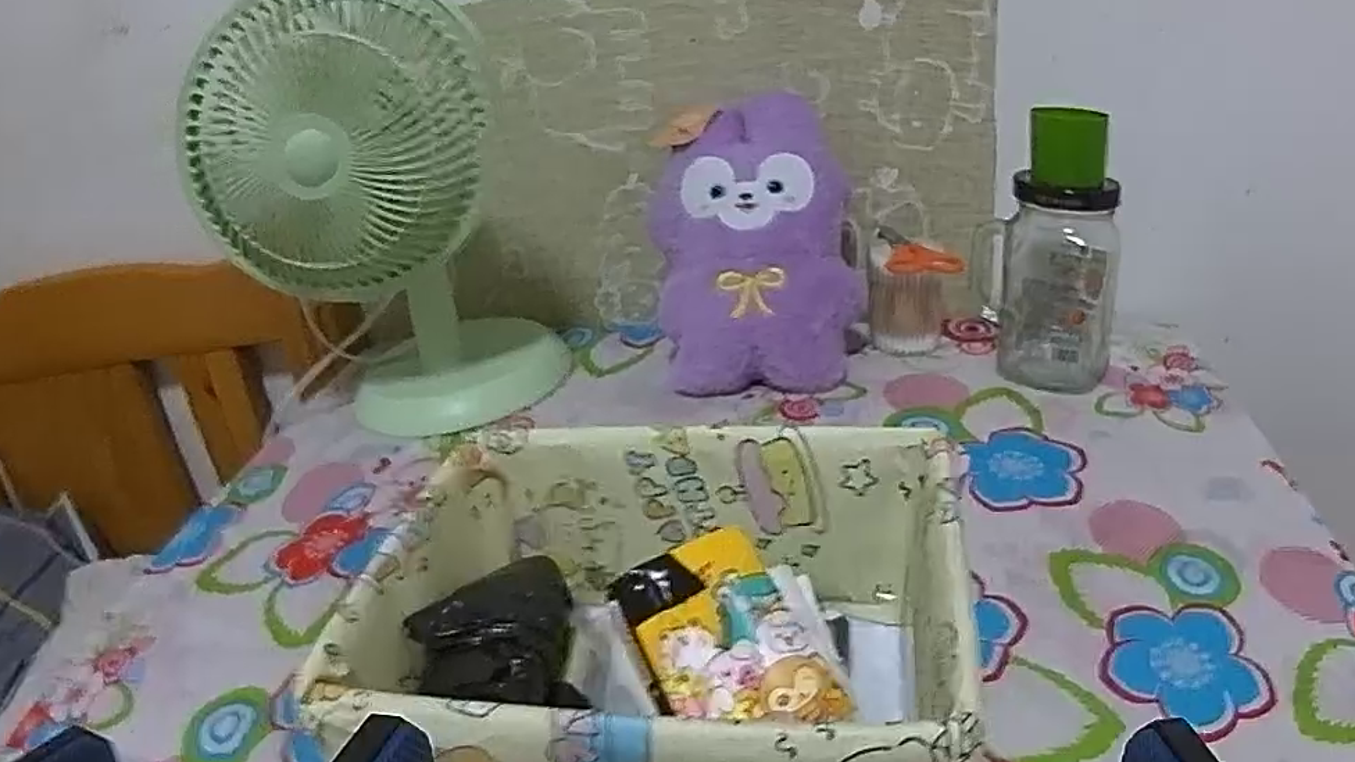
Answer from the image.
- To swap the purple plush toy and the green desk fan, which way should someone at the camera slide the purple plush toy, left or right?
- left
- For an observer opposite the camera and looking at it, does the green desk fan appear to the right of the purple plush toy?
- yes
